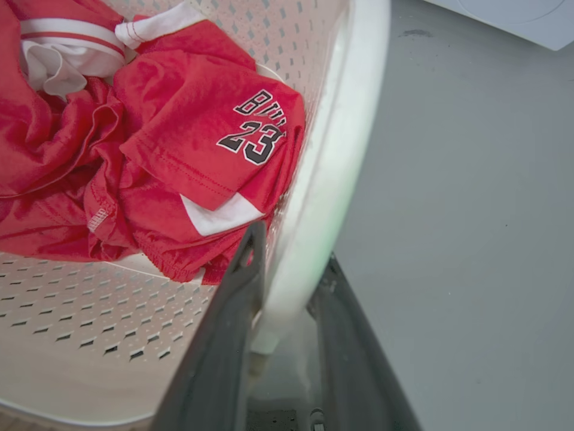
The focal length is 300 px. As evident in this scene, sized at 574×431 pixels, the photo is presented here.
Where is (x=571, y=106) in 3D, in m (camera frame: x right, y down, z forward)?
(0.403, -0.155, 0.410)

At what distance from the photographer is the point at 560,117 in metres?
0.410

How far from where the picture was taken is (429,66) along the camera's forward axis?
16.23 inches

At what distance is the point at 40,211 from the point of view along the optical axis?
0.213m

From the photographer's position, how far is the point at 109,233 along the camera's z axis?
0.670 ft

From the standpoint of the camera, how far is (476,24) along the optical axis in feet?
1.364

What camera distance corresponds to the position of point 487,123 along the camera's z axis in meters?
0.412

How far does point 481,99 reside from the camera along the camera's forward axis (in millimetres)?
414

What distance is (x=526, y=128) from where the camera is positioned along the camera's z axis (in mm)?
411

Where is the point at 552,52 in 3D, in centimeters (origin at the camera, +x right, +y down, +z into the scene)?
(38.2, -23.4, 41.3)

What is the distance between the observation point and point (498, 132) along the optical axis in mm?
412

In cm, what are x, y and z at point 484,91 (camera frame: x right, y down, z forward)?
(27.7, -17.4, 41.4)
